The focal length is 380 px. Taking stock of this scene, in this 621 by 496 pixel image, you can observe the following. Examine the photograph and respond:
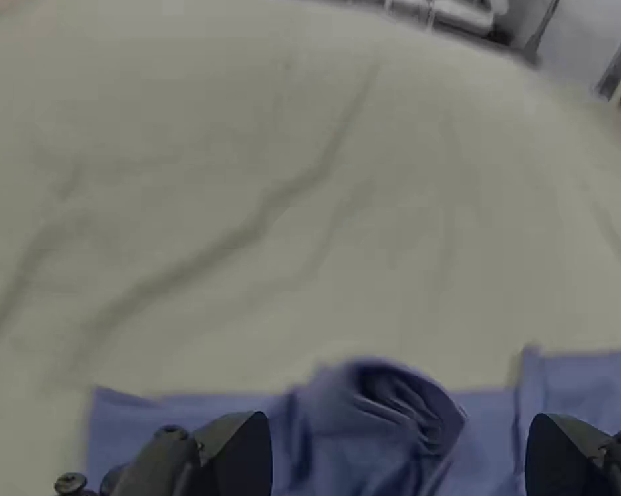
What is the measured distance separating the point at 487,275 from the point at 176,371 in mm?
248

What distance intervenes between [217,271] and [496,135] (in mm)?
440

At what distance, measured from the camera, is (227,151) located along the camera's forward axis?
333 mm

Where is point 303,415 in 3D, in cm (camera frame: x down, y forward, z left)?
(8.7, 18.6, 0.6)

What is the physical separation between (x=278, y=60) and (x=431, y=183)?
11.39 inches

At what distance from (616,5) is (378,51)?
2.739m

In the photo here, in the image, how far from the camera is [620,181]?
511mm

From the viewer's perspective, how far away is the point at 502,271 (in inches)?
11.75

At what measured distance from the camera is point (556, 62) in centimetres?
246.2

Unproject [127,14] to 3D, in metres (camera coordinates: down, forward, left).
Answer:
(-0.398, 0.546, 0.343)

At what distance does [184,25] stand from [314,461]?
0.625 m

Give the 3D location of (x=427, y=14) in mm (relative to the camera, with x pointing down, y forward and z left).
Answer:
(-956, 1288, -427)

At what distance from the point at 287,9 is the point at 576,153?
0.631 m

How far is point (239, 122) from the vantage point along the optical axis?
36.8cm

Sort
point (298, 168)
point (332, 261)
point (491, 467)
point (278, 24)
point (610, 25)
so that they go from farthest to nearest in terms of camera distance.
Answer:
point (610, 25)
point (278, 24)
point (298, 168)
point (332, 261)
point (491, 467)

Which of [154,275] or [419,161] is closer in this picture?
[154,275]

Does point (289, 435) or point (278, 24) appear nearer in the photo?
point (289, 435)

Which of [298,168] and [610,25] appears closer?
[298,168]

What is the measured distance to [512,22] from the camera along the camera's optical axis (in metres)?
3.002

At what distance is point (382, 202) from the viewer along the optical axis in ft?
1.074

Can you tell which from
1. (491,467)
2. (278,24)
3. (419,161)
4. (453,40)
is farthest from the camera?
(453,40)

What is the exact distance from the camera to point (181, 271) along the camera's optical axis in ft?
0.805

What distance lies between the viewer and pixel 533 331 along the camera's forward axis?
26.0 cm
